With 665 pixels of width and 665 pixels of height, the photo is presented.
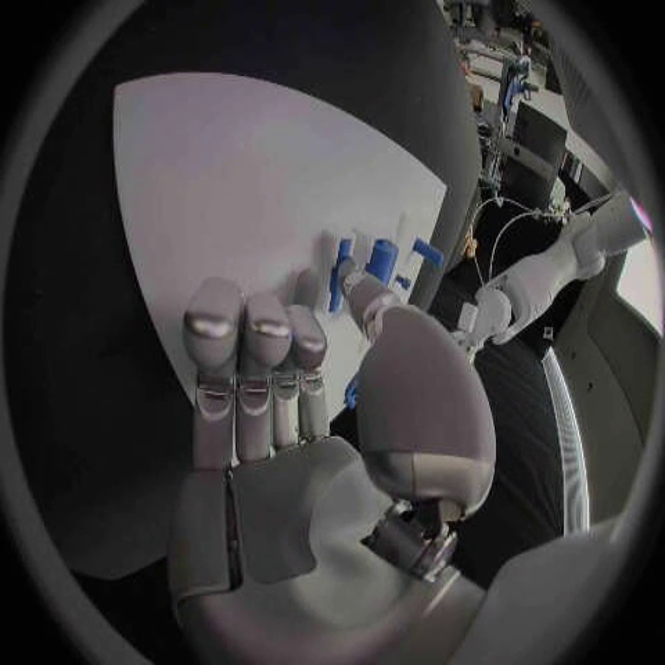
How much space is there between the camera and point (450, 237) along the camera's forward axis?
0.440 meters

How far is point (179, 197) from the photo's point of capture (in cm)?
5.5

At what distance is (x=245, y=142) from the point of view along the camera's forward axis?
6.2cm

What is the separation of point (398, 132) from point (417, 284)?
29.7cm

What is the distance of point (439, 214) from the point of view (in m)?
0.287

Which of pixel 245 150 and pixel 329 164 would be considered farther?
pixel 329 164

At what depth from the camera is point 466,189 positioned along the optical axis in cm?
35.9

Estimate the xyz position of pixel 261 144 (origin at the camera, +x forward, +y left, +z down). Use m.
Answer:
(0.067, 0.031, -0.070)

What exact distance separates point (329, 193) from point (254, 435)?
12.1 centimetres

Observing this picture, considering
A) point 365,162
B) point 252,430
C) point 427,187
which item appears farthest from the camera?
point 427,187

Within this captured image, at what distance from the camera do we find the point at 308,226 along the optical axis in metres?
0.111

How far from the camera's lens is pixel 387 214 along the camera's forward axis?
16.2cm

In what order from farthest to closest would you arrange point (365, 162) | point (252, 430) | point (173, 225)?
1. point (365, 162)
2. point (252, 430)
3. point (173, 225)

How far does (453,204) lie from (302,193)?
1.375 feet

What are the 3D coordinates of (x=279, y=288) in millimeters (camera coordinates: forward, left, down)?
(119, 32, -23)

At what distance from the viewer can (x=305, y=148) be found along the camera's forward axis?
0.083 meters

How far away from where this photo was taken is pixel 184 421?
10.9 centimetres

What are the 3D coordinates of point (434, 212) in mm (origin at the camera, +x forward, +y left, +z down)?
(251, -174, -156)

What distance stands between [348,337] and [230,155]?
195 millimetres

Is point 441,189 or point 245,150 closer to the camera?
point 245,150

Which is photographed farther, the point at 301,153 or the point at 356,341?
the point at 356,341

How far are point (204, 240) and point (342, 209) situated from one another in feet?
0.304

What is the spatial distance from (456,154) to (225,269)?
0.386 metres
